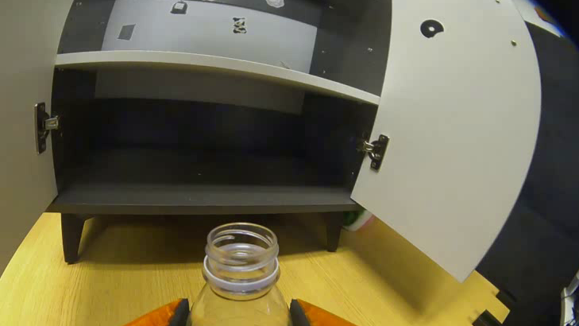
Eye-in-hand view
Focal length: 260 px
<question>Depth-wise, which is further back, the spot at pixel 199,234 or the pale wooden table at 106,281? Format: JSON</question>
<answer>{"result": "spot at pixel 199,234"}</answer>
<question>quick q: the spot at pixel 194,275 under 10cm from the cam? Format: JSON</question>
<answer>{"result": false}</answer>
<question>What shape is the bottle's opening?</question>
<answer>The bottle's opening is round.</answer>
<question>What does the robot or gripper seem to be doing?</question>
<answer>It seems to be putting a bottle into an open cabinet or taking it out.</answer>
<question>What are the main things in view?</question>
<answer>Clear bottle, open cabinet, wooden surface, orange gripper fingers</answer>
